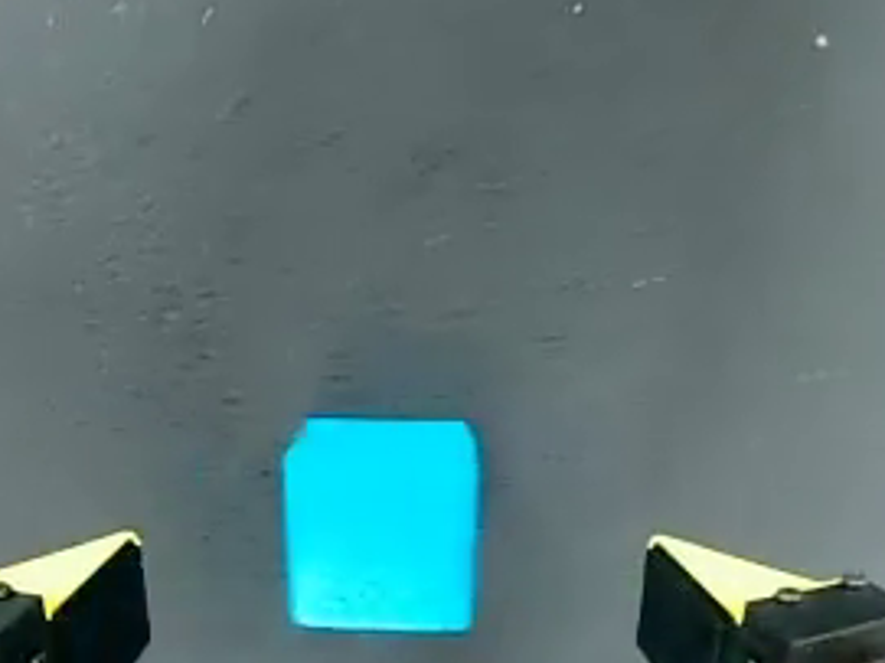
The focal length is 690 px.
| true width of the blue cube located at column 377, row 491 | 30 mm |
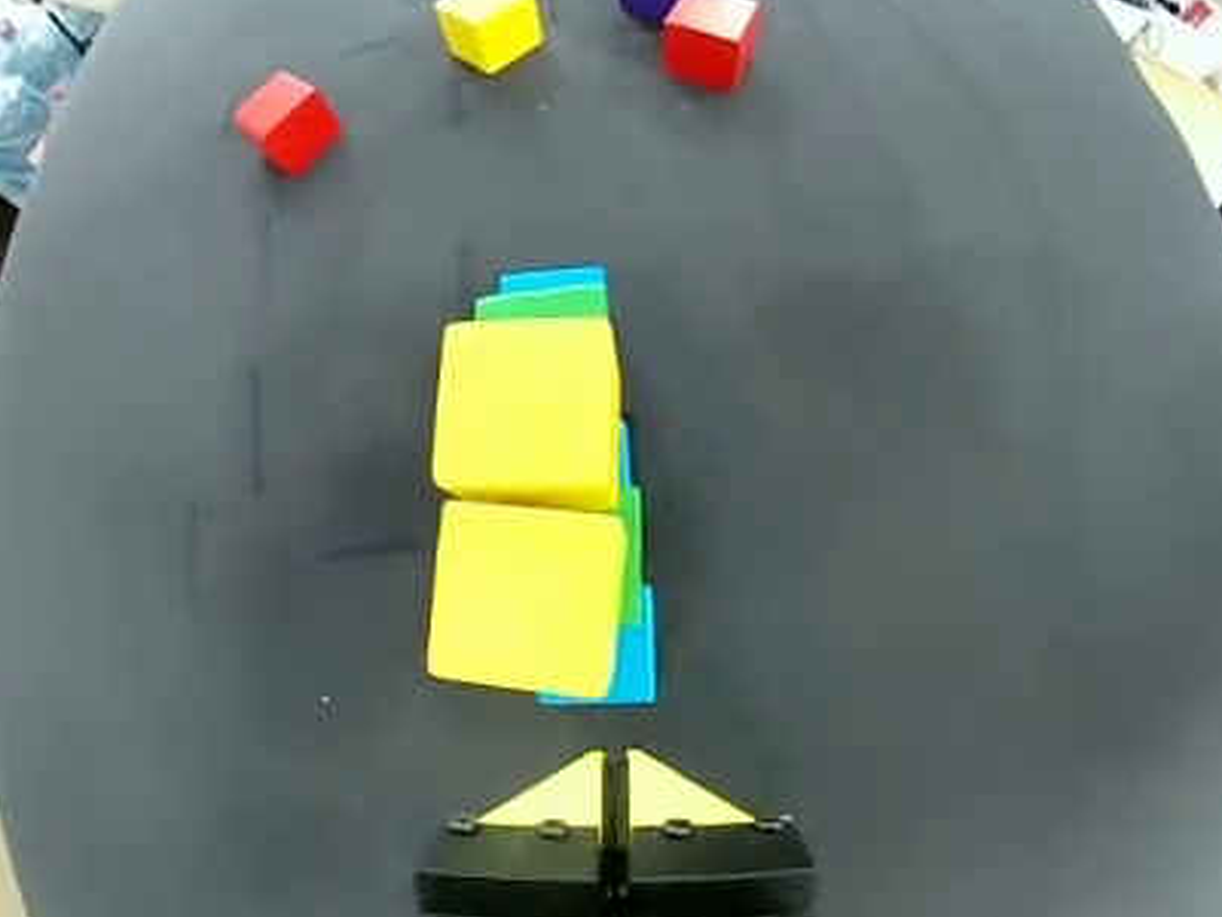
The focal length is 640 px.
| true width of the yellow cube located at column 526, row 579 | 31 mm |
